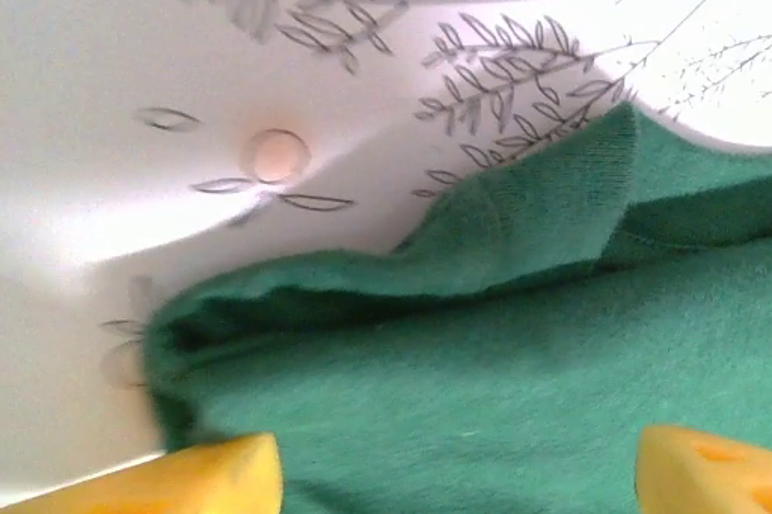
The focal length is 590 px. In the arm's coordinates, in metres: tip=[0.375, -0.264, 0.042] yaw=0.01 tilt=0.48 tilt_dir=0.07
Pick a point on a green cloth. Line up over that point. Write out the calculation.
Green cloth: at (457, 389)
Going straight down, the gripper lands at: (440, 428)
Gap right in the image ≈ 0.002 m
Gap up in the image ≈ 0.010 m
Image right, in the arm's axes = (cos(yaw), sin(yaw)) = (cos(0.01), sin(0.01)) = (1.000, 0.010)
Image up, in the arm's axes = (-sin(yaw), cos(yaw)) = (-0.010, 1.000)
Move = gap right × image right + gap up × image up = 0.002 × (1.000, 0.010) + 0.010 × (-0.010, 1.000) = (0.002, 0.010) m
Goal = tip + move = (0.375, -0.264) + (0.002, 0.010) = (0.377, -0.254) m
Length of the move = √(0.002² + 0.010²) = 0.010 m
Lined up already (within 0.02 m)? 0.010 < 0.02, so yes
